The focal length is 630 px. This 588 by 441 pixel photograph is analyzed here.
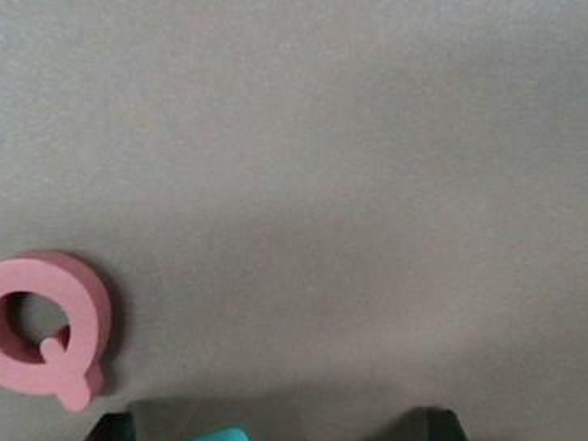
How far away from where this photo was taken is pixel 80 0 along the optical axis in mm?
136

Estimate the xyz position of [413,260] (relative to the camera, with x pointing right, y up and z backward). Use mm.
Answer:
(28, -9, -144)

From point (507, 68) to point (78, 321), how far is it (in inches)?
4.31

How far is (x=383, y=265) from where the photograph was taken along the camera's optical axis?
5.67 inches

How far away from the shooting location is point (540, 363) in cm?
14.7

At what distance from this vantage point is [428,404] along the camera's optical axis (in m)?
0.15

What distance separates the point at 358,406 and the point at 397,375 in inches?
0.48

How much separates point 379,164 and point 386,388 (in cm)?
5.4

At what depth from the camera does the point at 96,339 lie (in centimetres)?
14.1

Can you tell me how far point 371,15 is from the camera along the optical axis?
13.3cm

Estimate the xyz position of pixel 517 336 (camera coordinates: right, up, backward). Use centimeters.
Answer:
(5.3, -2.7, -14.6)

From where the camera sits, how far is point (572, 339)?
0.478ft

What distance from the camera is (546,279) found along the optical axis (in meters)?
0.14

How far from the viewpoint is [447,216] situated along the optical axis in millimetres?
141

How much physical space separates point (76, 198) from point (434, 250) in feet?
0.27

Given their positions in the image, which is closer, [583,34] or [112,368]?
[583,34]

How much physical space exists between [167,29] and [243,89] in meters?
0.02

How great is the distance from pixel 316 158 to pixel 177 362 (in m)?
0.06

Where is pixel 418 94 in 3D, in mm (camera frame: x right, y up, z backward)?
(28, 28, -136)
